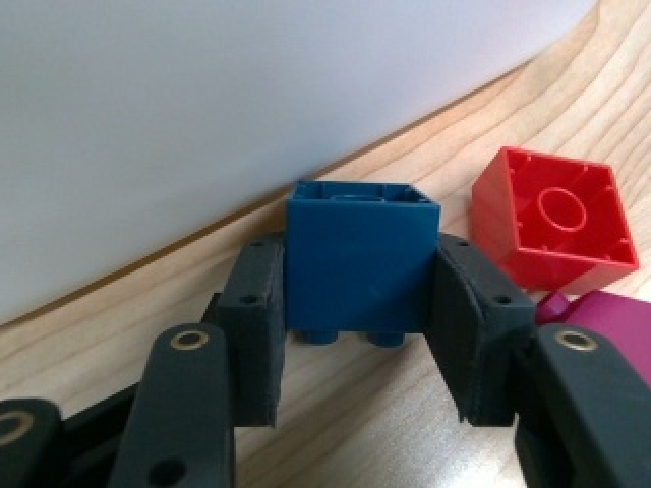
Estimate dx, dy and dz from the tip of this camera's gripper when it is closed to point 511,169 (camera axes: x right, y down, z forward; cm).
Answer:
(4.4, -2.8, 0.7)

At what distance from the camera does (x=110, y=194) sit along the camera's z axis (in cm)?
7.4

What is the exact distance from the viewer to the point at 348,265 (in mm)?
88

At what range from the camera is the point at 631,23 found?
19.9cm

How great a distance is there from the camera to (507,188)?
0.11m

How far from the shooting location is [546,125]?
159 mm

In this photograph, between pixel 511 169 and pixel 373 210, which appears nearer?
pixel 373 210

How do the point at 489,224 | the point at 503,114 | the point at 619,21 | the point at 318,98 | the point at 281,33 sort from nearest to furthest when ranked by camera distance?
the point at 281,33, the point at 318,98, the point at 489,224, the point at 503,114, the point at 619,21

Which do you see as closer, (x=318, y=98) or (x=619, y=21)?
(x=318, y=98)

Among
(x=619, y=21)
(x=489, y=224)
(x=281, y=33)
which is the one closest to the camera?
(x=281, y=33)

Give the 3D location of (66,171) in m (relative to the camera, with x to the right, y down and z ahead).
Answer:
(-0.038, -0.011, 0.064)

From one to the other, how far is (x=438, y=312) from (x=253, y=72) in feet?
0.18

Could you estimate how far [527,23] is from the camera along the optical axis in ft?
0.41

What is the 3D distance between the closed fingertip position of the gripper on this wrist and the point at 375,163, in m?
0.04

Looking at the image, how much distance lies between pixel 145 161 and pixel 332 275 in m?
0.04

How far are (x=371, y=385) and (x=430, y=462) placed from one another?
2.1 cm

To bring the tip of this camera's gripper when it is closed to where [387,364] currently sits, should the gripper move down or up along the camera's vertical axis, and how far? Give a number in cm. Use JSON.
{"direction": "down", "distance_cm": 2.2}

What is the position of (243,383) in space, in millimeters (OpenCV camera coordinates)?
(-13, 22, 71)

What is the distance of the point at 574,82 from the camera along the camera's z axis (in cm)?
17.3

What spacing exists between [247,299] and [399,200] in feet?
0.16

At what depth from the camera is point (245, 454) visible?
9.4 centimetres

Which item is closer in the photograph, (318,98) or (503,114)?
(318,98)

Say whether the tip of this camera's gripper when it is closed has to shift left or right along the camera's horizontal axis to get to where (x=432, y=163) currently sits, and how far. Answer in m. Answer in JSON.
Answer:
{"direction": "right", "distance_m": 0.028}

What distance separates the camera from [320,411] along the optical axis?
0.10 metres

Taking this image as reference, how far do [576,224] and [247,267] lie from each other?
8.5 centimetres

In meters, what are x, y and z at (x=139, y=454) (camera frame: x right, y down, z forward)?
(-0.020, 0.022, 0.046)

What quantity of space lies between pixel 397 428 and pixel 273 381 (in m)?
0.04
